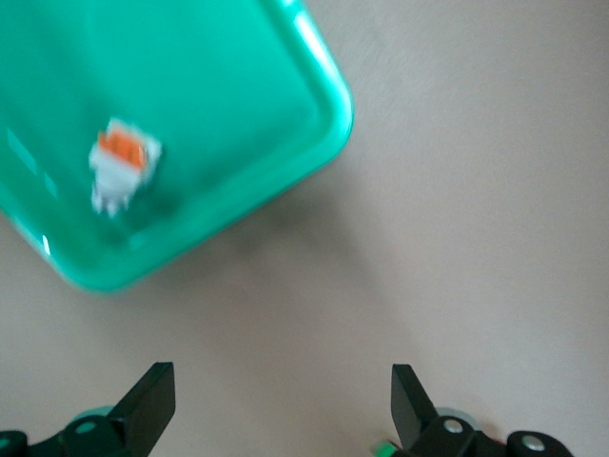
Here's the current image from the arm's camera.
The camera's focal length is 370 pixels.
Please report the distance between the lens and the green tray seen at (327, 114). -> 265 mm
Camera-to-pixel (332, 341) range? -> 348 mm
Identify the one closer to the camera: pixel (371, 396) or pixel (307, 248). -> pixel (307, 248)
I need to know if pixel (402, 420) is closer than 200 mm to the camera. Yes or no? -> yes
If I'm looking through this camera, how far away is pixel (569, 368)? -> 349 mm
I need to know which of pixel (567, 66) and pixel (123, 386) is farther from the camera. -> pixel (123, 386)
